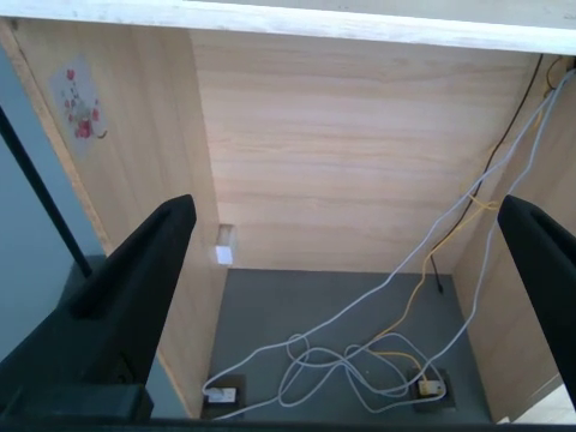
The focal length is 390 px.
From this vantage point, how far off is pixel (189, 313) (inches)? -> 34.8 in
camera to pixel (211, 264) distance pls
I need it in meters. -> 1.078 m
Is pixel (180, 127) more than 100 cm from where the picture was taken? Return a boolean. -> False
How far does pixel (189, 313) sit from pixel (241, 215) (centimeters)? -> 32.7 cm
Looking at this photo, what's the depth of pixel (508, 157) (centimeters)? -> 93.9 cm
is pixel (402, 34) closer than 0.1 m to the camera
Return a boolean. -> False
